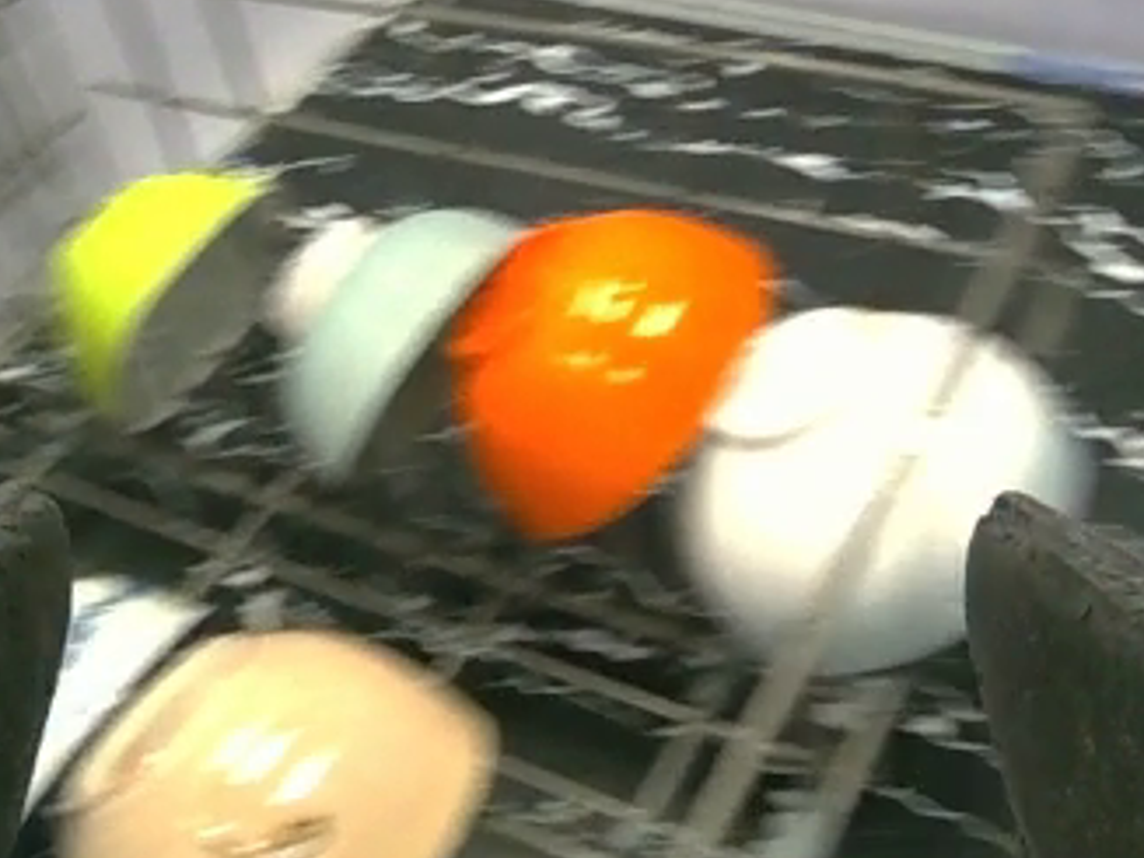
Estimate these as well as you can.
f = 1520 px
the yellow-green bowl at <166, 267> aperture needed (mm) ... 97
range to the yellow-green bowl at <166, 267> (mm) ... 551
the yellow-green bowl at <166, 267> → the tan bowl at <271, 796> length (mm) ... 247
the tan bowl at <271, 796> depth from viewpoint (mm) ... 355
